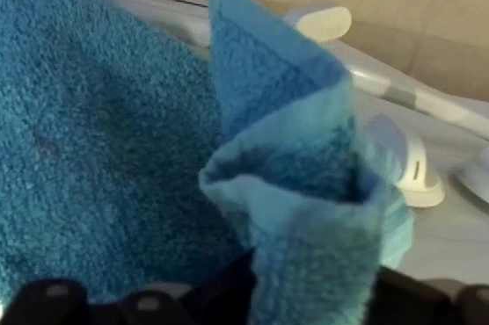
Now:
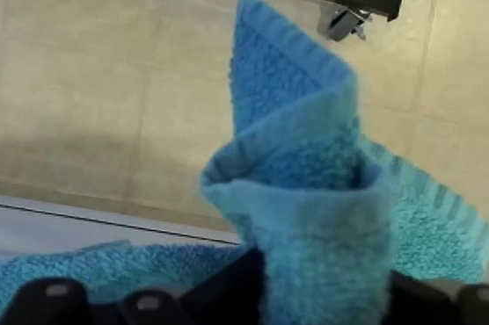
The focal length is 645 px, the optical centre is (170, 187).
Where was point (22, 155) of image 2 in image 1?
out of view
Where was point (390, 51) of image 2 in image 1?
out of view
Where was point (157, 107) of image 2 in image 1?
out of view
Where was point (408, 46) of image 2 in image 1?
out of view
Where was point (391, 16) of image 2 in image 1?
out of view
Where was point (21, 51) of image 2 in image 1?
out of view
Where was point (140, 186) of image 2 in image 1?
out of view
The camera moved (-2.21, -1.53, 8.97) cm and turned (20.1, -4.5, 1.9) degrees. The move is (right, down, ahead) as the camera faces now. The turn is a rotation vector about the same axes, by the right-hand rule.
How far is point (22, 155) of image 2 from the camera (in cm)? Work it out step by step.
Same point in image 1: out of view, so can't triangulate
Depth by eye ≈ 103.4 cm
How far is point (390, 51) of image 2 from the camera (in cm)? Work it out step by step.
Same point in image 1: out of view, so can't triangulate
Depth by eye ≈ 108.4 cm
